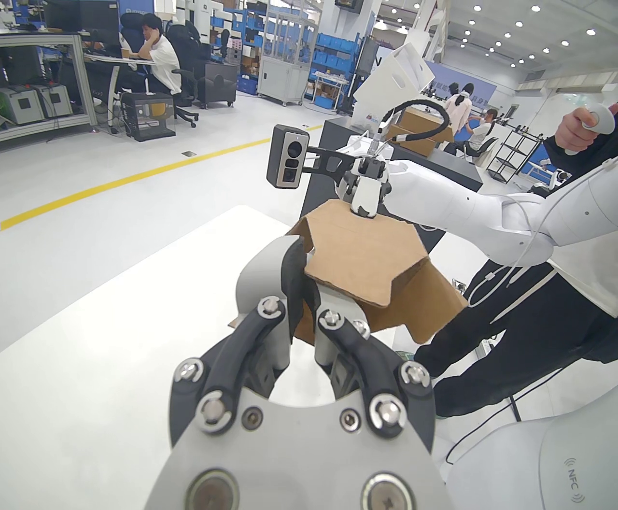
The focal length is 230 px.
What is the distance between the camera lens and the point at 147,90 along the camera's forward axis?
95.36 inches

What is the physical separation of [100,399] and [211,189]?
6.482 ft

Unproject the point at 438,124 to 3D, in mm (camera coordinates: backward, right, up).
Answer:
(-935, 573, 560)

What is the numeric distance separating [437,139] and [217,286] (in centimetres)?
106.6

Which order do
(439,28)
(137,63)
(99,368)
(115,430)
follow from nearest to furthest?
(115,430) < (99,368) < (137,63) < (439,28)

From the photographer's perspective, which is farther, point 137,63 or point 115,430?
point 137,63

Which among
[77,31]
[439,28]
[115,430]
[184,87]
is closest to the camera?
[115,430]

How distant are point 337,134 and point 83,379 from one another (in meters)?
1.187

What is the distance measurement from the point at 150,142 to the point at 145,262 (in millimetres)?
2633

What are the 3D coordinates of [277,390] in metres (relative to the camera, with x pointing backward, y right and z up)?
(-0.402, -0.042, -0.235)

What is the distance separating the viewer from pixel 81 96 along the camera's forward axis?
6.941ft

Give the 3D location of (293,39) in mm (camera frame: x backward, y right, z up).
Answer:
(-5139, -192, 5107)

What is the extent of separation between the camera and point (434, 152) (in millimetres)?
1102

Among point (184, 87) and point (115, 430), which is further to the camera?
point (184, 87)

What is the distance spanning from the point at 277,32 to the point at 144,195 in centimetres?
587.7

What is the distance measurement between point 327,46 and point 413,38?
7.154ft

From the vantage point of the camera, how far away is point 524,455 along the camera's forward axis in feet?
0.790

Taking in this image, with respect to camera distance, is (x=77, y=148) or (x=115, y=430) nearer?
(x=115, y=430)

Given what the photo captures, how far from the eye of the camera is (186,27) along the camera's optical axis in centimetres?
270.3

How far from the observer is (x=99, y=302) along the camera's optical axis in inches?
17.43

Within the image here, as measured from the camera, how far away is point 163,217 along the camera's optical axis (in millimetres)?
1646

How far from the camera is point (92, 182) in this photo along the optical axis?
68.68 inches

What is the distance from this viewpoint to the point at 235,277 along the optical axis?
56.6cm
